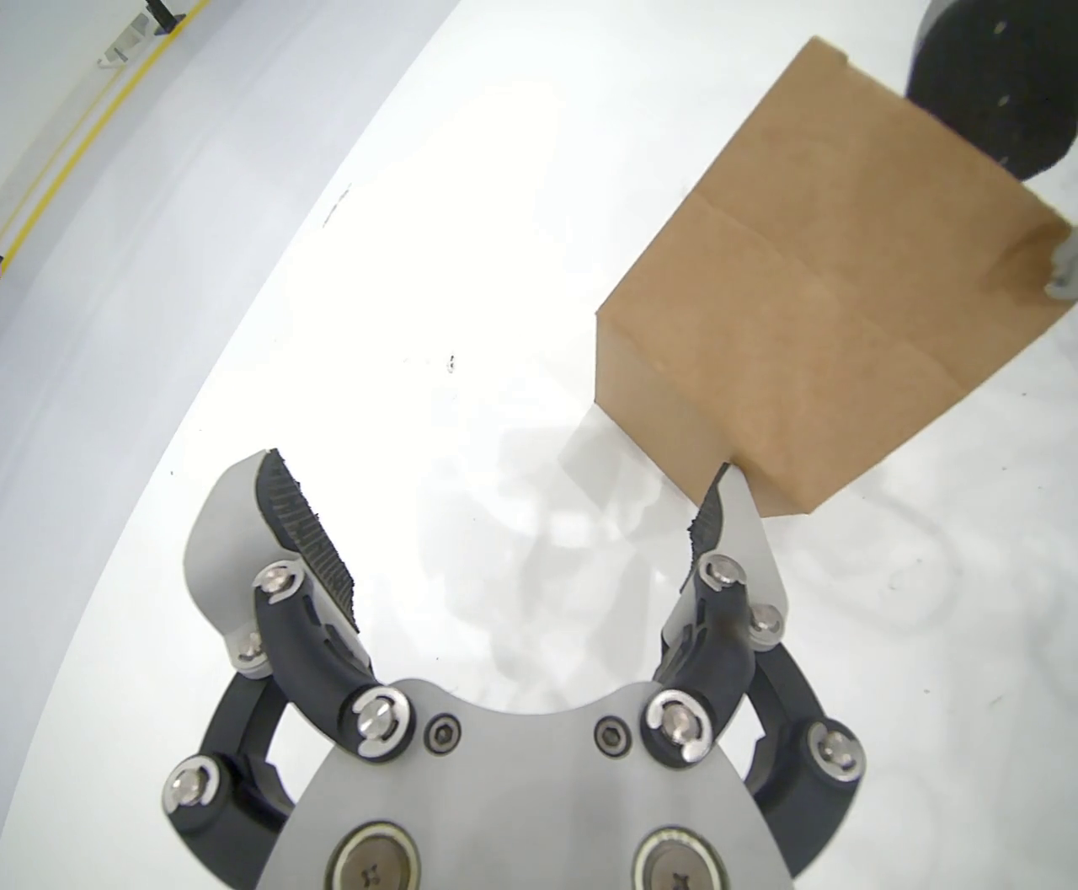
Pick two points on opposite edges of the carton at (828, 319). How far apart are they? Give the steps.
Physical span ≈ 8.4 cm
Edges: (680, 204), (945, 410)
Apparent span = √((945 − 680)² + (410 − 204)²) = 336 px
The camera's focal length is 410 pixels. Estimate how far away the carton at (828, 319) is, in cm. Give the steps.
Depth = focal length × physical span ÷ apparent span = 410 × 8.4 ÷ 336 = 10.2 cm
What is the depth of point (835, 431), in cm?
9.9
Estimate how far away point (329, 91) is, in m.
1.31
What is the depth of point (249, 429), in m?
0.23
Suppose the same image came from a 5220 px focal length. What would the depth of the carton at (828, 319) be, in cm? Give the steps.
Depth = focal length × physical span ÷ apparent span = 5220 × 8.4 ÷ 336 = 130.5 cm
